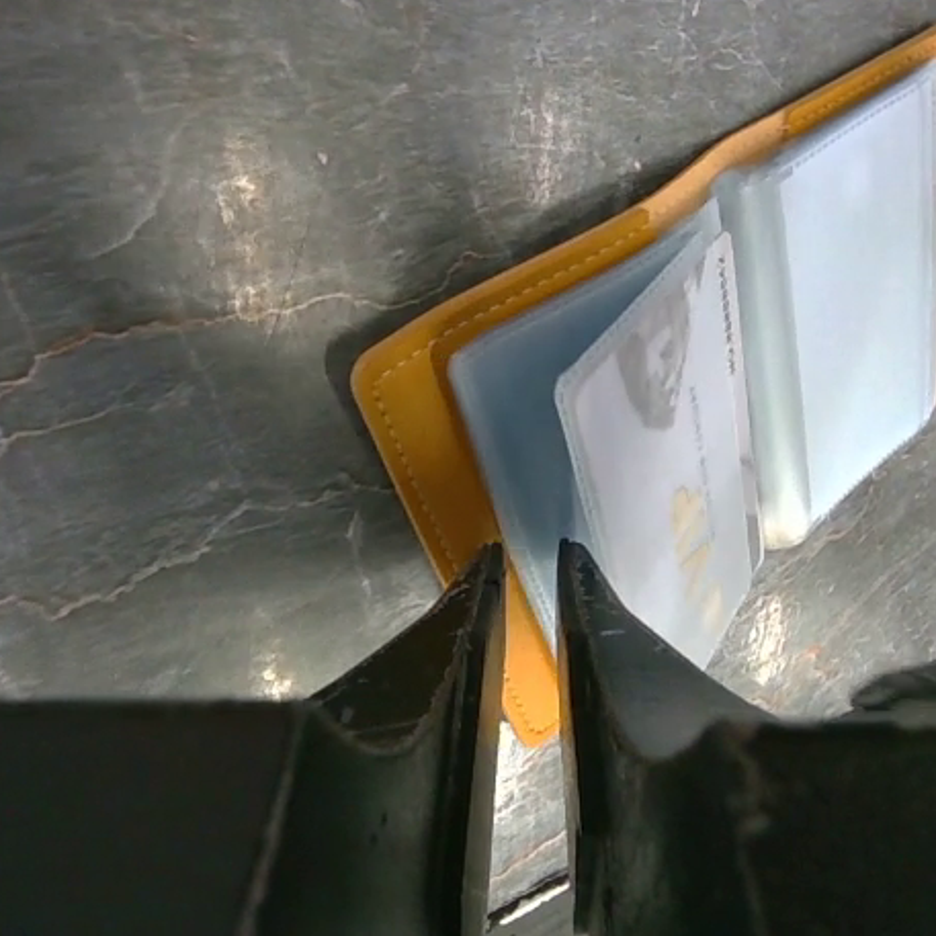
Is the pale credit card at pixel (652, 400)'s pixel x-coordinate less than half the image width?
no
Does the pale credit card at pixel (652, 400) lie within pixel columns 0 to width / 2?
no
